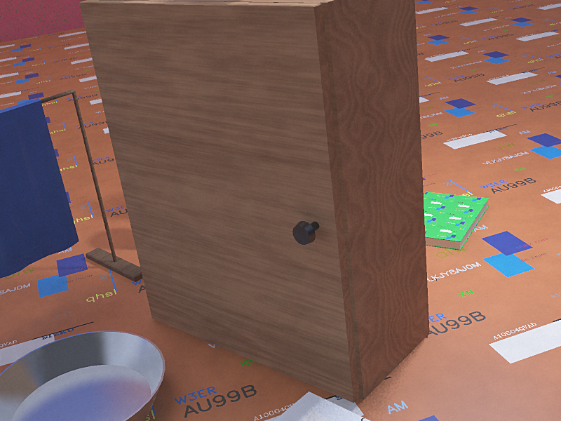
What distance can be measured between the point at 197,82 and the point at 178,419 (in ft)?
1.403

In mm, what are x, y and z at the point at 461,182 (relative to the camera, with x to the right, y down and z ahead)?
(368, -58, 1507)

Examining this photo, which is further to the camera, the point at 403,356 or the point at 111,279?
the point at 111,279

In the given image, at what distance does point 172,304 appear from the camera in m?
1.117

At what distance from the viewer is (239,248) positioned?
0.956m

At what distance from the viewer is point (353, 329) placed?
2.951 feet

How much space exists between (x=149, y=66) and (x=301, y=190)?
0.858ft

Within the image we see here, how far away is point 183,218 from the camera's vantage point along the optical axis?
1.010 metres

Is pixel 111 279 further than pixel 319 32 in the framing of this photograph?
Yes

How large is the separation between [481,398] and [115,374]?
0.501 m

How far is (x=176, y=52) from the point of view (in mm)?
884

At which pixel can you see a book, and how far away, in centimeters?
(451,218), 132.8 centimeters

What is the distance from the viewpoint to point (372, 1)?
793 millimetres

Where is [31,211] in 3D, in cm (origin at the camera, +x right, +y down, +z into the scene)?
(-40.4, 0.2, 120.1)

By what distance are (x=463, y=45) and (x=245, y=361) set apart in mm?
1799

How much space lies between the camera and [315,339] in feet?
3.058

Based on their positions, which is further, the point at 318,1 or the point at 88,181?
the point at 88,181

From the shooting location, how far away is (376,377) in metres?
0.956
